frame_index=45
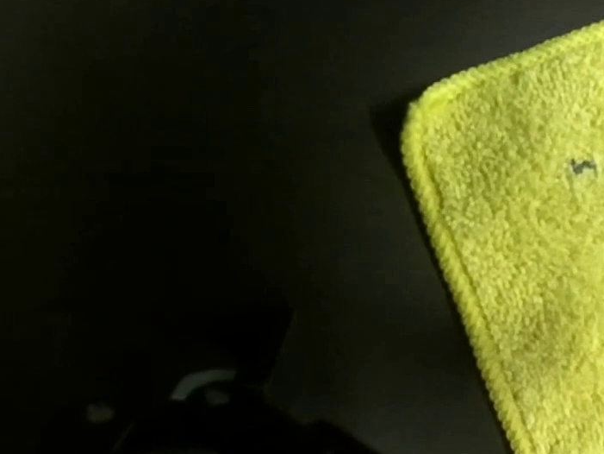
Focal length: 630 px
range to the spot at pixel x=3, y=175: 14.9 cm
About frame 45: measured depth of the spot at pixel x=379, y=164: 16.2 cm
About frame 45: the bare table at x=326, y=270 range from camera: 16.0 cm
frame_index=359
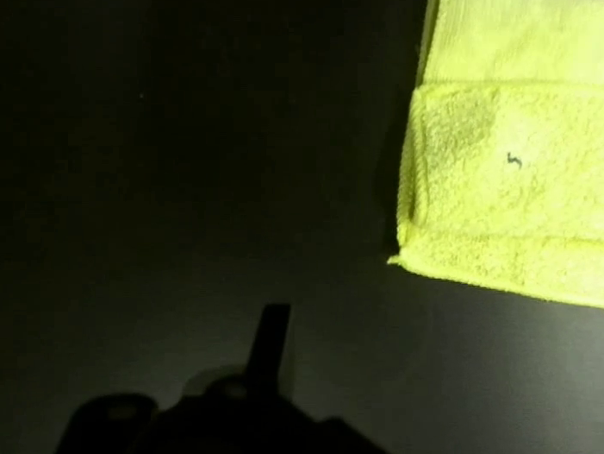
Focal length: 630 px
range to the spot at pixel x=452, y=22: 27.4 cm
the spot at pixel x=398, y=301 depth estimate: 29.4 cm
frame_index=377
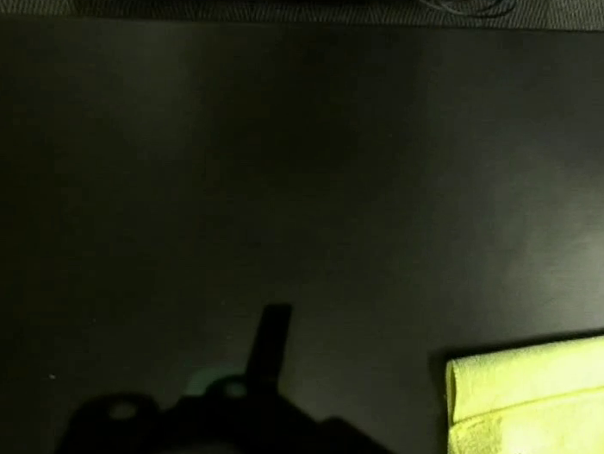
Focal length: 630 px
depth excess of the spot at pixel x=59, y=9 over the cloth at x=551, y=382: 69.8 cm
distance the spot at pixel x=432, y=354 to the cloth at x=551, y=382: 8.8 cm
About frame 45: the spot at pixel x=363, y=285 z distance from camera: 16.2 cm
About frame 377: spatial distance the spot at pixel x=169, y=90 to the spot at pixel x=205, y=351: 17.0 cm
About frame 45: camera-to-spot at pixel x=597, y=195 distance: 16.8 cm
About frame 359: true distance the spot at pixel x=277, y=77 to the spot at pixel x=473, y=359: 16.1 cm
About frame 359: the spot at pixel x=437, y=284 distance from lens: 29.4 cm
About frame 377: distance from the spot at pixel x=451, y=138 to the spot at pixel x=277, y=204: 12.3 cm
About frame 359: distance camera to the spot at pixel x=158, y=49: 28.0 cm
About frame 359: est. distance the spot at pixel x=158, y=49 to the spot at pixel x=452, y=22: 12.8 cm
